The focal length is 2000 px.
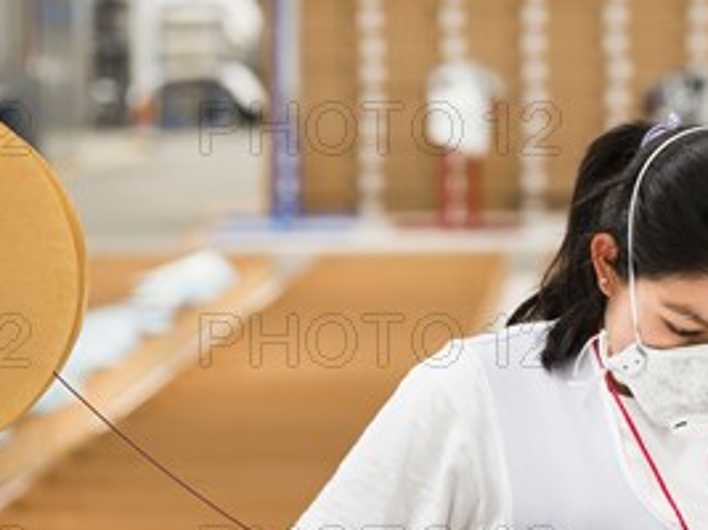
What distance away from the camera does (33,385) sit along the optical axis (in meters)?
1.39

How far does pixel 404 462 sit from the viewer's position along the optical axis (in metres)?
1.71

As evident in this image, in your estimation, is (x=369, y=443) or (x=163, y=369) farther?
(x=163, y=369)

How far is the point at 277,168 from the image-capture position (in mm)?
11284

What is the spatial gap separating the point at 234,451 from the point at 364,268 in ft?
11.5

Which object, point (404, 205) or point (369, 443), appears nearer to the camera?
point (369, 443)

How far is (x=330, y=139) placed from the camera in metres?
11.7

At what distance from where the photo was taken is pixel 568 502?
172 centimetres

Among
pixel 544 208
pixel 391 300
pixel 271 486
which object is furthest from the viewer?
pixel 544 208

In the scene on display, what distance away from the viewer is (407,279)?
6911 millimetres

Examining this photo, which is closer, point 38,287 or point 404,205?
point 38,287

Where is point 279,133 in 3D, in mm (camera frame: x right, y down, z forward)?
(-421, -746, 11379)

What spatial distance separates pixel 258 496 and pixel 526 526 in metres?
1.17

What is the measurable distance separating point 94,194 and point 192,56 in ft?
7.98

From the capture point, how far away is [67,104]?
17651 mm

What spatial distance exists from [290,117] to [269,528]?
9.41 meters

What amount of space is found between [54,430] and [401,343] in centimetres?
118

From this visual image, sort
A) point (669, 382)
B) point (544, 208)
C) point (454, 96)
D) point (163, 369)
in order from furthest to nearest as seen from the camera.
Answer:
point (544, 208), point (454, 96), point (163, 369), point (669, 382)

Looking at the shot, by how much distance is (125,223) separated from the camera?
11.0m

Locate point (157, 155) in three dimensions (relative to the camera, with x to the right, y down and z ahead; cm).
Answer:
(-172, -97, 1762)

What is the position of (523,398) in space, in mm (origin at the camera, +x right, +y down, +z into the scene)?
(147, 116, 1735)

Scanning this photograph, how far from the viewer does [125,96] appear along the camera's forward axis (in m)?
22.0

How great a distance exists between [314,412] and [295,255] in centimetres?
499
